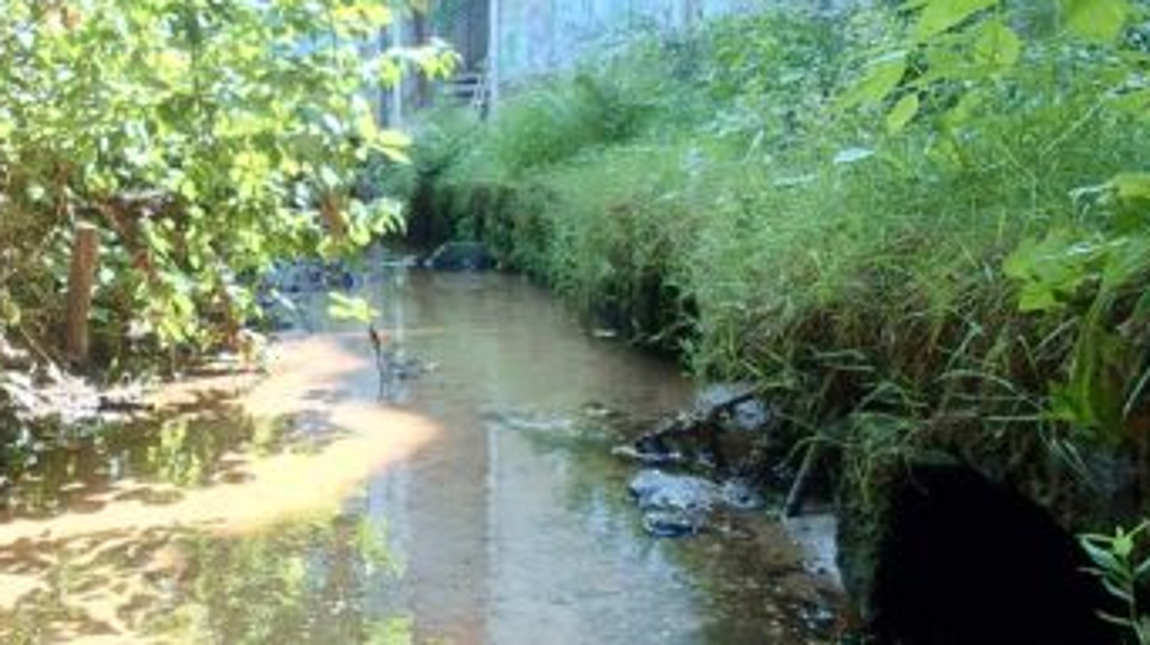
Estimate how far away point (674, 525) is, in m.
3.631
